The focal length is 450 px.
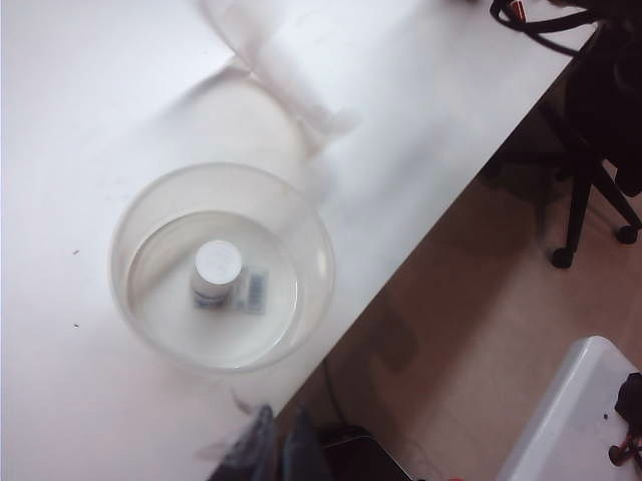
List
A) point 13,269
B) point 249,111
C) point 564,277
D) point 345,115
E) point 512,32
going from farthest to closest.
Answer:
point 564,277
point 512,32
point 345,115
point 249,111
point 13,269

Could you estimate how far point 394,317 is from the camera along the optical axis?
51.53 inches

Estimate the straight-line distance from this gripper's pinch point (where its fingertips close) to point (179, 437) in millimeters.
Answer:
279

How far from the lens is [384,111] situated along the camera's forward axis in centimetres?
51.7

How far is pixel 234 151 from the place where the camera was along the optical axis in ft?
1.408

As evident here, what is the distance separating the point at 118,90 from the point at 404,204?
0.294m

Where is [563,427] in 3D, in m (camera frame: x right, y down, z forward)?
(0.236, 0.188, 0.462)

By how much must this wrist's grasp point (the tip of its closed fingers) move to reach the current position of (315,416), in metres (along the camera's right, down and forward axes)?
(-0.026, 0.398, 1.041)

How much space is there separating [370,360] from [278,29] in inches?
36.98

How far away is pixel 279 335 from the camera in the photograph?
38.5 centimetres

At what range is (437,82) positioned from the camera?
1.858 ft

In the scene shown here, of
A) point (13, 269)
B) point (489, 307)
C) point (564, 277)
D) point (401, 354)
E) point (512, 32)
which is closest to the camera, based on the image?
point (13, 269)

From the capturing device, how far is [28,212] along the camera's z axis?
13.70 inches

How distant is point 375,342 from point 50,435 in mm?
1017

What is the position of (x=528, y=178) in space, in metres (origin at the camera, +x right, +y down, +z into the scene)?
(0.738, -0.233, 1.699)

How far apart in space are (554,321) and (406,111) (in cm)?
124.6

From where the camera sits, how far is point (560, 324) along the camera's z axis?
1512mm

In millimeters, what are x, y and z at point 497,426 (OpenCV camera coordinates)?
(476, 526, 1302)

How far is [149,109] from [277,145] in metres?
0.119

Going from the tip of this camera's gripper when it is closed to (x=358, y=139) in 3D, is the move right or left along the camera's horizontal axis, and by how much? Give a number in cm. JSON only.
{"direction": "right", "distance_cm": 4.0}

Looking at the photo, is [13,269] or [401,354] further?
[401,354]

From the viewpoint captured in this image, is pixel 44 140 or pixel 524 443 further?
pixel 524 443

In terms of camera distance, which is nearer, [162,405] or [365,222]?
[162,405]

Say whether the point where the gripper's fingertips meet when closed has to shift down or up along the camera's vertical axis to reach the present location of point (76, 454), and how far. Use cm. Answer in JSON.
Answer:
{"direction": "down", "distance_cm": 10.6}

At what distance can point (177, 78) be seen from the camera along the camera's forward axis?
43.4cm

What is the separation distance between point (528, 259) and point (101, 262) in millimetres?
1480

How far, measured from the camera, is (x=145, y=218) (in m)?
0.379
